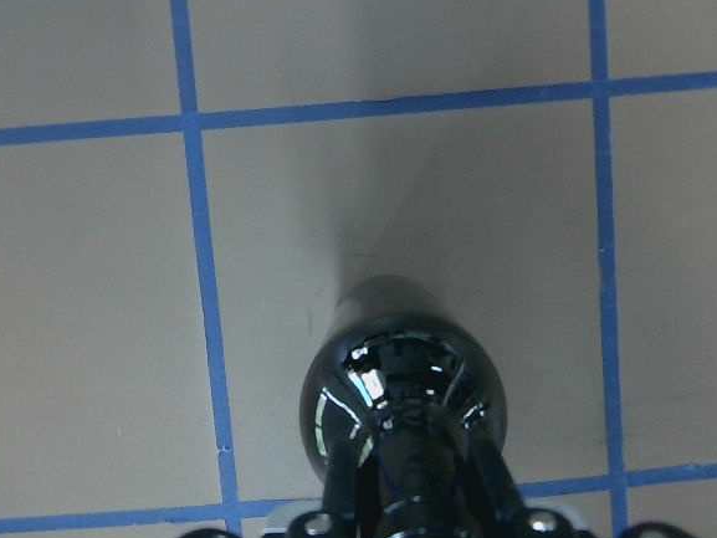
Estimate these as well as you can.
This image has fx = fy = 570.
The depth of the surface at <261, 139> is 0.34 m.
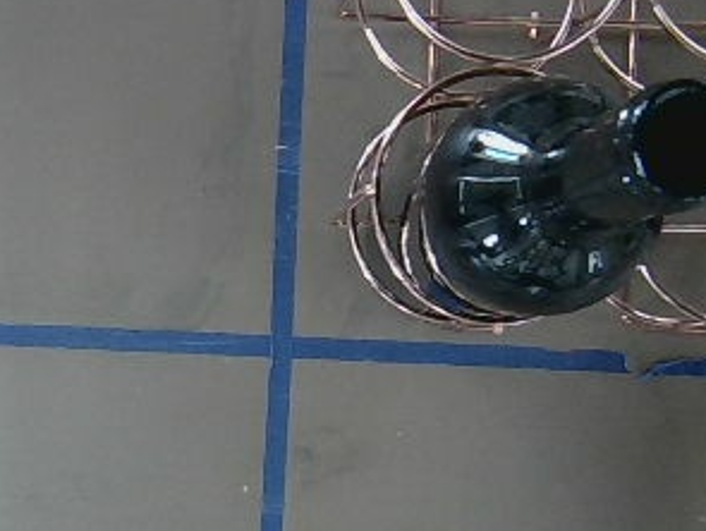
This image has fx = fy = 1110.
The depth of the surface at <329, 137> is 0.50 m.
